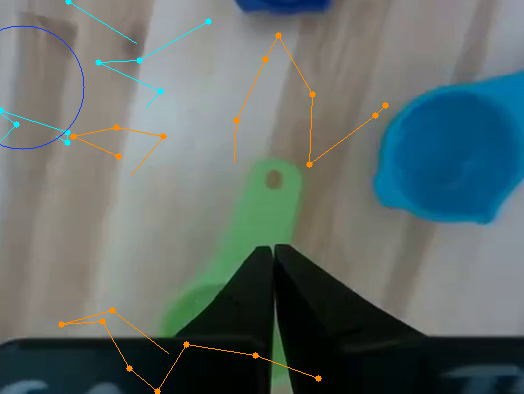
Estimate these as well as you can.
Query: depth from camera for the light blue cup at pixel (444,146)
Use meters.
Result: About 0.200 metres.
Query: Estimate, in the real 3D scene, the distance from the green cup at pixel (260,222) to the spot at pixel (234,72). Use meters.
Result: Approximately 0.090 metres.
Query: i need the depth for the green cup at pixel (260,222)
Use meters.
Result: The camera is 0.228 metres from the green cup at pixel (260,222).
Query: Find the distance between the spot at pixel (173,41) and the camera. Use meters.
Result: 0.222 metres from the camera.
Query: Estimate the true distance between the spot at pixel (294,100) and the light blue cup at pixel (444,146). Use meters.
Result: Looks like 0.084 metres.
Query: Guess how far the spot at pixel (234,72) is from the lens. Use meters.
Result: It's 0.223 metres away.
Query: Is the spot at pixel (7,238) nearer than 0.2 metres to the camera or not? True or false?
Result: False.
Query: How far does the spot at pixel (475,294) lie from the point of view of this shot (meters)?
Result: Roughly 0.233 metres.
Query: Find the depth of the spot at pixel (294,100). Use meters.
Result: I'd say 0.224 metres.
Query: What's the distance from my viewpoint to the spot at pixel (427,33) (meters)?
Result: Roughly 0.218 metres from the viewpoint.
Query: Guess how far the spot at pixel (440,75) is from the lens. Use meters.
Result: That's 0.220 metres.
